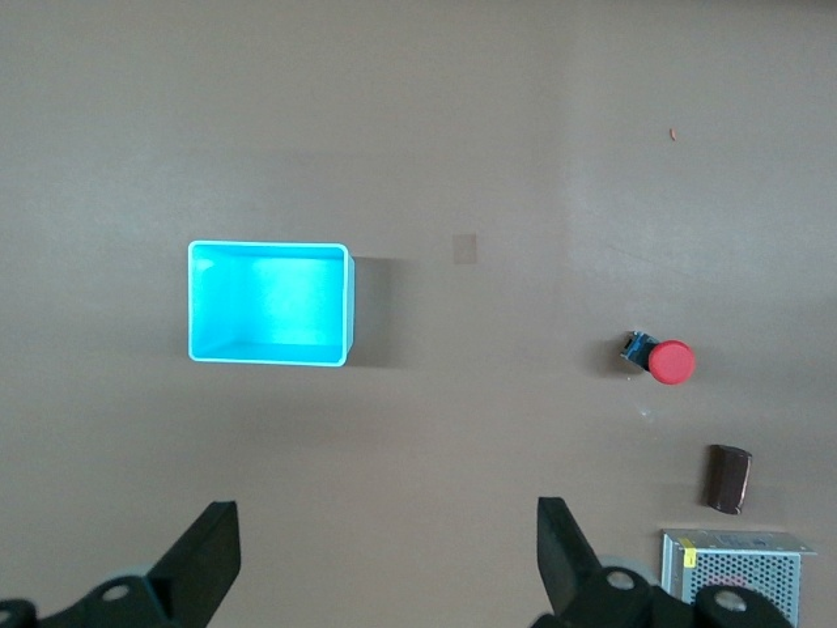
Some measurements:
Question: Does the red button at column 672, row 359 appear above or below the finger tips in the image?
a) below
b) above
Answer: b)

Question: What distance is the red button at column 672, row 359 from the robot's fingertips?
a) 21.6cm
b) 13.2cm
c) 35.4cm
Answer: c)

